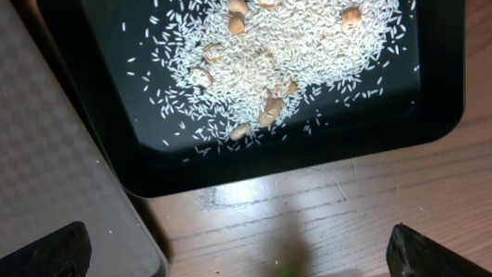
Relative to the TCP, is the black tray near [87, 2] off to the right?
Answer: no
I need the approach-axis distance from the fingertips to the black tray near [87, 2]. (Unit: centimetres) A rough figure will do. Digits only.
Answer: 19
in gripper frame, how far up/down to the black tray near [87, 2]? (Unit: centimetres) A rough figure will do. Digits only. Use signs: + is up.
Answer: 7
